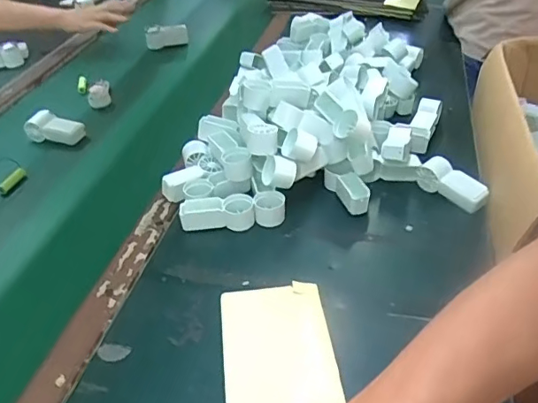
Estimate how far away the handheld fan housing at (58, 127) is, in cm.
85.6
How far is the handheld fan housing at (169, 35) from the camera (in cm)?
118.6
